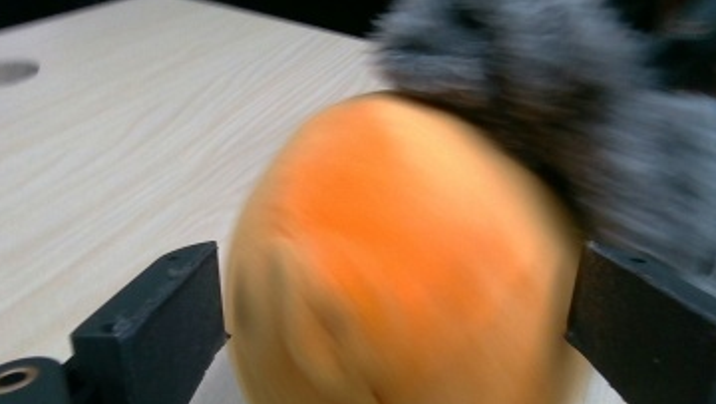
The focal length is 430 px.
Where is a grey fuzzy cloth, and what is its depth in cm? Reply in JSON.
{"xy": [526, 60], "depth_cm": 10.7}
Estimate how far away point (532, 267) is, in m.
0.094
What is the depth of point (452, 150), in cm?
11.0
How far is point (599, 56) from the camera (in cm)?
10.3
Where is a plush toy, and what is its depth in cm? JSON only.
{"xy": [432, 198], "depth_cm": 10.3}
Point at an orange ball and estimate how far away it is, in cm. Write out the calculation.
Pixel: (406, 239)
Endpoints: (227, 283), (571, 283)
Span in the image = 571 - 227 = 344 px
Actual span ≈ 7.8 cm
Depth = focal length × actual span / span in the image = 430 × 7.8 / 344 = 9.8 cm
